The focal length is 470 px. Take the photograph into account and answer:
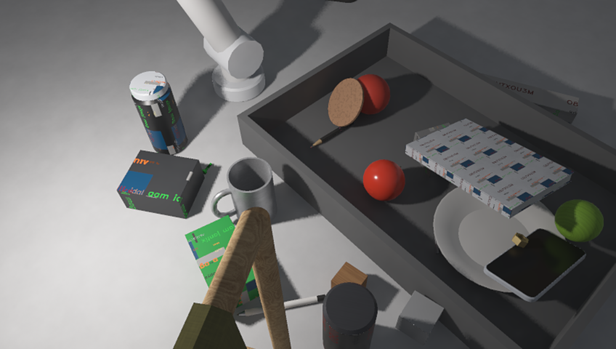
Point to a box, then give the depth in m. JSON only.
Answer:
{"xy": [161, 184], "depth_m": 0.774}

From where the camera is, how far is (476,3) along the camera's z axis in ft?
3.81

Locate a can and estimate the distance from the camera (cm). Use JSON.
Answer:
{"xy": [349, 317], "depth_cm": 55.7}

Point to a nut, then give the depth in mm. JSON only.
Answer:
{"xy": [519, 240], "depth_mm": 689}

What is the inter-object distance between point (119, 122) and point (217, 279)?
28.78 inches

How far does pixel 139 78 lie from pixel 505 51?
2.517 feet

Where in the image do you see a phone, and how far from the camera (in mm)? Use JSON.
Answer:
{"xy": [535, 265], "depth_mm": 666}

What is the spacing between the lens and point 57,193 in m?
0.83

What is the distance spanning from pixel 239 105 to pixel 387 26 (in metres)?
0.35

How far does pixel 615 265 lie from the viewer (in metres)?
0.68

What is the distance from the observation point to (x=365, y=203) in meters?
0.80

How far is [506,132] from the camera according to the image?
89.1cm

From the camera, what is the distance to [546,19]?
3.648 feet

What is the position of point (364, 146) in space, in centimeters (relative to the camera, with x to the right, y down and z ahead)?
(10.4, -5.2, 87.9)

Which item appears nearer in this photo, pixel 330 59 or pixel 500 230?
pixel 500 230

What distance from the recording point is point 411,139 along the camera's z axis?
0.89 m

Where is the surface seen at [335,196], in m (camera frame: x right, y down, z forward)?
(0.041, 0.034, 0.722)

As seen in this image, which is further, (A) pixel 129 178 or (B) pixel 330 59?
(B) pixel 330 59

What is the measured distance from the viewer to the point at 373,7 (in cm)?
116.2

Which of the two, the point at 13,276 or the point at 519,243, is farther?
the point at 13,276

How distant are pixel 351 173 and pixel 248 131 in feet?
0.65
